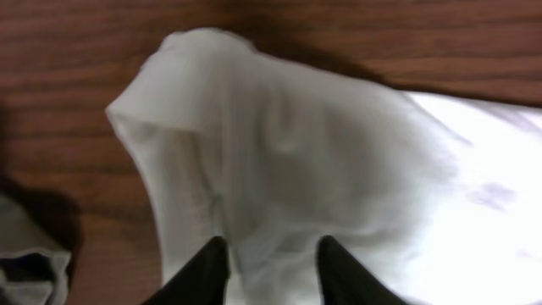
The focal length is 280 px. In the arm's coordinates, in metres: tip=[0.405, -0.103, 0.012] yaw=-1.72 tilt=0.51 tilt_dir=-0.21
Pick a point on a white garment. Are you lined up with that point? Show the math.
White garment: pixel (290, 153)
Spot straight below the gripper: (269, 239)
Gap right in the picture ≈ 0.009 m
Gap up in the picture ≈ 0.035 m
Picture right, in the arm's axes = (cos(yaw), sin(yaw)) = (cos(-1.72), sin(-1.72)) = (-0.149, -0.989)
Picture up, in the arm's axes = (-sin(yaw), cos(yaw)) = (0.989, -0.149)
Move = gap right × picture right + gap up × picture up = 0.009 × (-0.149, -0.989) + 0.035 × (0.989, -0.149) = (0.033, -0.014) m
Target = tip + move = (0.405, -0.103) + (0.033, -0.014) = (0.438, -0.117) m
Length of the move = √(0.033² + (-0.014)²) = 0.036 m
Lined up (within 0.02 m)? 0.036 ≥ 0.02, so no
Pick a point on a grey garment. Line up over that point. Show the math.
Grey garment: pixel (35, 258)
Spot straight below the gripper: (269, 239)
Gap right in the picture ≈ -0.087 m
Gap up in the picture ≈ -0.006 m
Picture right, in the arm's axes = (cos(yaw), sin(yaw)) = (cos(-1.72), sin(-1.72)) = (-0.149, -0.989)
Picture up, in the arm's axes = (-sin(yaw), cos(yaw)) = (0.989, -0.149)
Move = gap right × picture right + gap up × picture up = -0.087 × (-0.149, -0.989) + (-0.006) × (0.989, -0.149) = (0.007, 0.087) m
Target = tip + move = (0.405, -0.103) + (0.007, 0.087) = (0.412, -0.016) m
Length of the move = √(0.007² + 0.087²) = 0.087 m
Lined up before the move (within 0.02 m)? 0.087 ≥ 0.02, so no
